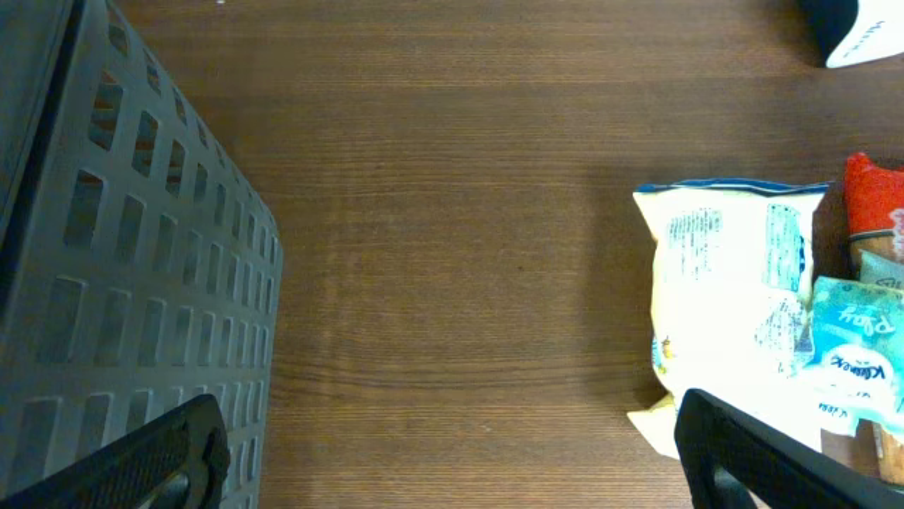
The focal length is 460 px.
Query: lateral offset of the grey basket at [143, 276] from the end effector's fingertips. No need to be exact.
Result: Close to 0.12 meters to the left.
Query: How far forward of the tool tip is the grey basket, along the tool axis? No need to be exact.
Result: About 0.08 meters along the axis.
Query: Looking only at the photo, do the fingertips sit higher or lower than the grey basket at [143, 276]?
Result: The fingertips are lower in the photo.
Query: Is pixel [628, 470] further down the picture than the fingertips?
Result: Yes.
